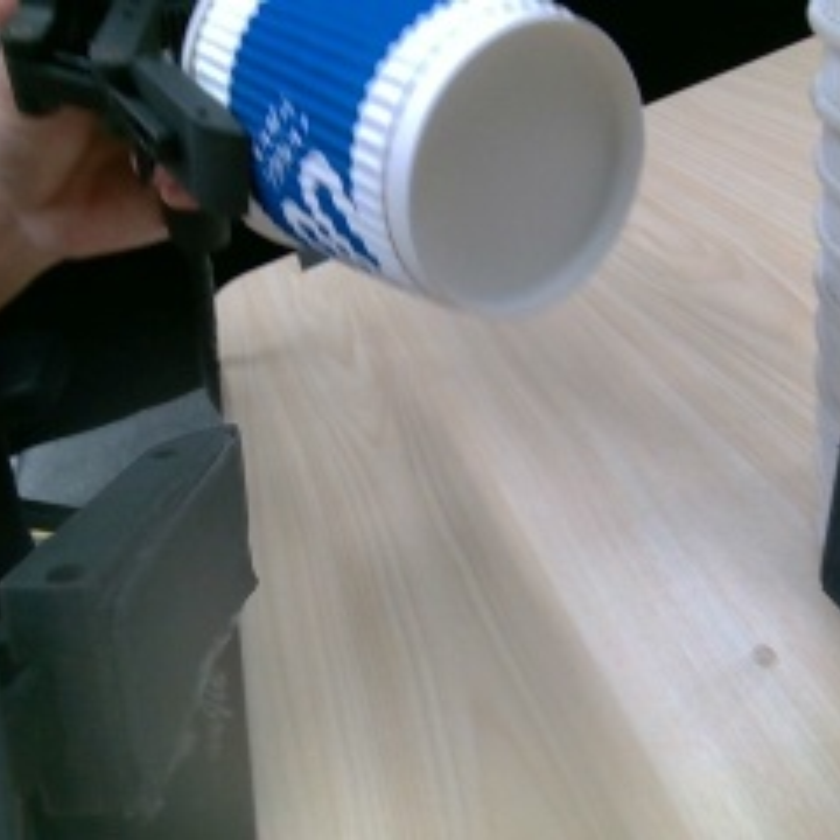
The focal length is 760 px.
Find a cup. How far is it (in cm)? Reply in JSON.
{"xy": [439, 117], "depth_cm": 12.7}
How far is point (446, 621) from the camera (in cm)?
25.0
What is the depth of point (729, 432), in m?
0.278
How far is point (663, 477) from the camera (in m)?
0.271
